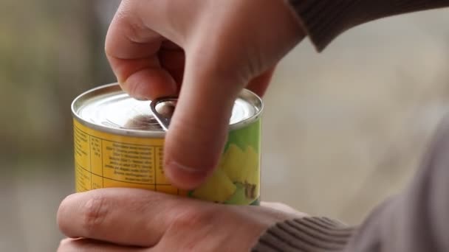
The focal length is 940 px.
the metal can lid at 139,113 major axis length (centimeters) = 8.5
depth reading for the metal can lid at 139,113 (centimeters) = 42.5
